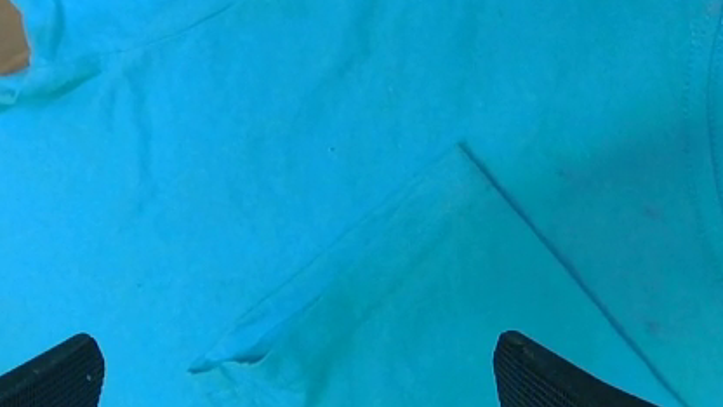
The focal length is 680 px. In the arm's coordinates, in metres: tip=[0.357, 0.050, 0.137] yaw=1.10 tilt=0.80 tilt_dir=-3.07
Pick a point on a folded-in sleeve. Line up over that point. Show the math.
Folded-in sleeve: at (334, 359)
Going straight down, the gripper lands at: (455, 251)
Offset right in the image ≈ -0.050 m
Offset up in the image ≈ -0.050 m
Image right, in the arm's axes = (cos(yaw), sin(yaw)) = (cos(1.10), sin(1.10)) = (0.454, 0.891)
Image up, in the arm's axes = (-sin(yaw), cos(yaw)) = (-0.891, 0.454)
Move = offset right * image right + offset up * image up = -0.050 * (0.454, 0.891) + (-0.050) * (-0.891, 0.454) = (0.022, -0.067) m
New position = tip + move = (0.357, 0.050) + (0.022, -0.067) = (0.379, -0.017) m
Length of the move = sqrt(0.022^2 + (-0.067)^2) = 0.071 m
Lined up before moving (within 0.02 m)? 0.071 >= 0.02, so no
